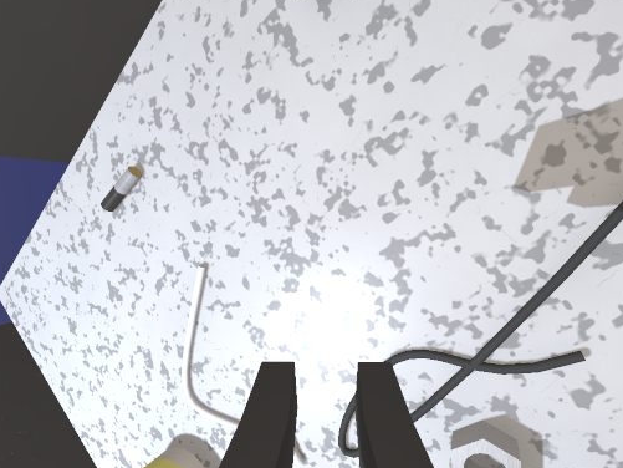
Ranking the battery located at (121, 188) and pixel (455, 347) by distance from the camera, which comes out farther?

the battery located at (121, 188)

Ranking pixel (5, 49) and pixel (203, 47) by distance from the camera, which comes out farther?

pixel (5, 49)

Ranking pixel (138, 319) and pixel (588, 347) by distance from the camera, which comes out farther?

pixel (138, 319)

Ranking pixel (56, 280) and pixel (272, 101) by distance from the camera, which comes out farther?

pixel (56, 280)

How far are the battery located at (121, 188) and pixel (138, 319) from each other, in cm?

10.8 cm

Let me check the distance from pixel (5, 49) to pixel (588, 347). (Unit: cm)

60.7 cm

